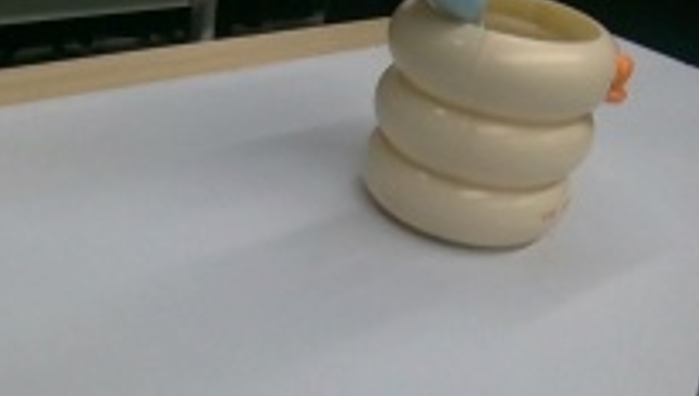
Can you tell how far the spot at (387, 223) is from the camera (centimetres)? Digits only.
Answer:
36.0
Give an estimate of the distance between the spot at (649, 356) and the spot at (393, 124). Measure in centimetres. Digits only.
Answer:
14.5
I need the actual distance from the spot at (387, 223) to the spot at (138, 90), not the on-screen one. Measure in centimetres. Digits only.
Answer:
18.0
